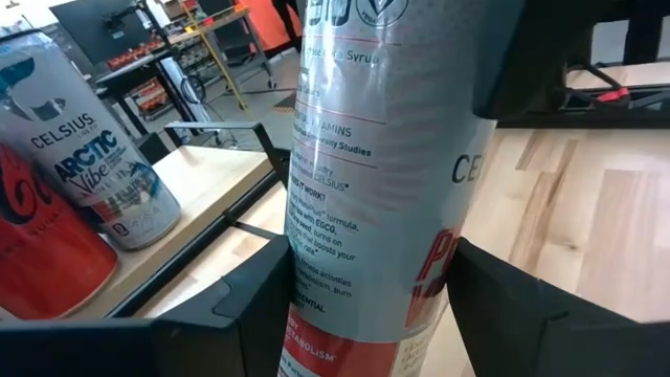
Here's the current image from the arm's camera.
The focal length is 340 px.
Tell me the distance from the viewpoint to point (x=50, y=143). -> about 8.1 inches
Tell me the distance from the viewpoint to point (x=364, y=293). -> about 3.3 inches
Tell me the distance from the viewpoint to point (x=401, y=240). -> about 3.1 inches
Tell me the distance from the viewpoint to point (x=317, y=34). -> about 3.0 inches
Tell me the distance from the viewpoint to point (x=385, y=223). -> about 3.1 inches
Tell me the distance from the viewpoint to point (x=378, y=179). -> about 3.0 inches
